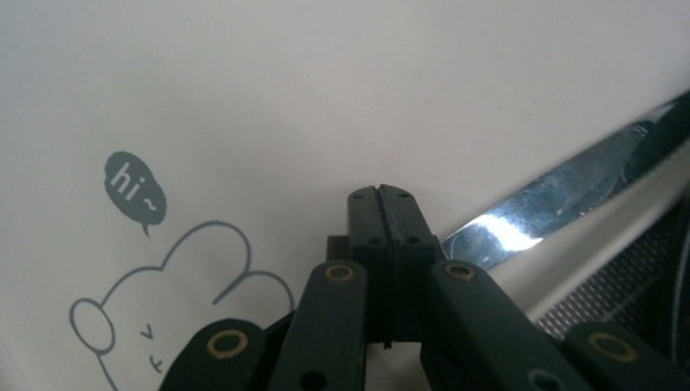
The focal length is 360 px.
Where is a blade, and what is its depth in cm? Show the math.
Location: (598, 175)
Edges: (561, 164), (590, 211)
Span in pixels = sqrt((590 - 561)^2 + (211 - 164)^2) = 55 px
Physical span: about 1.6 cm
Distance from the camera = focal length * physical span / span in pixels = 360 * 1.6 / 55 = 10.5 cm
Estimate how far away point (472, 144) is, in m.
0.111
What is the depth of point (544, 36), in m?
0.109
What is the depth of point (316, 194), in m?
0.118
